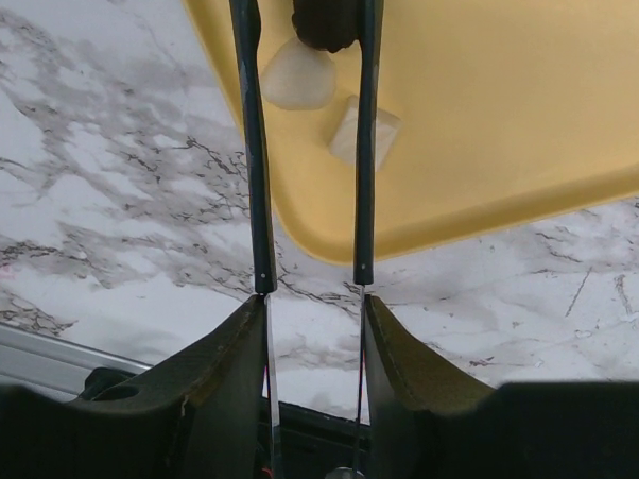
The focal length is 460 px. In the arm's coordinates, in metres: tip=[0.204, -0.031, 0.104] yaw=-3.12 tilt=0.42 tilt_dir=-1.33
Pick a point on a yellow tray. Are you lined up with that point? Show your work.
Yellow tray: at (579, 96)
Spot straight below the gripper: (339, 202)
Offset right in the picture ~ 0.104 m
Offset up in the picture ~ 0.054 m
Picture right, in the arm's axes = (cos(yaw), sin(yaw)) = (cos(-3.12), sin(-3.12)) = (-1.000, -0.022)
Picture up, in the arm's axes = (-sin(yaw), cos(yaw)) = (0.022, -1.000)
Move = offset right * picture right + offset up * picture up = 0.104 * (-1.000, -0.022) + 0.054 * (0.022, -1.000) = (-0.103, -0.056) m
New position = tip + move = (0.204, -0.031) + (-0.103, -0.056) = (0.101, -0.087) m
Distance to move = sqrt((-0.103)**2 + (-0.056)**2) = 0.117 m
Lined up (within 0.02 m)? 0.117 >= 0.02, so no
